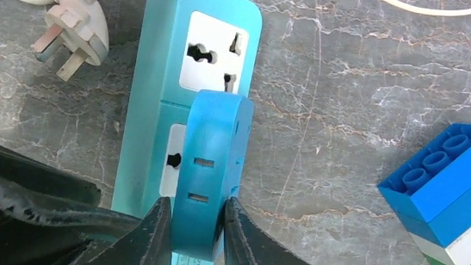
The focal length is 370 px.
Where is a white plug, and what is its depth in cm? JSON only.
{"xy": [76, 17], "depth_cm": 16.9}
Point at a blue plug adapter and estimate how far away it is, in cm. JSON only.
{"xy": [202, 23], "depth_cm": 16.2}
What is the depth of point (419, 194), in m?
0.201
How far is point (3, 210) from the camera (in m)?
0.083
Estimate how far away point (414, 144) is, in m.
0.232
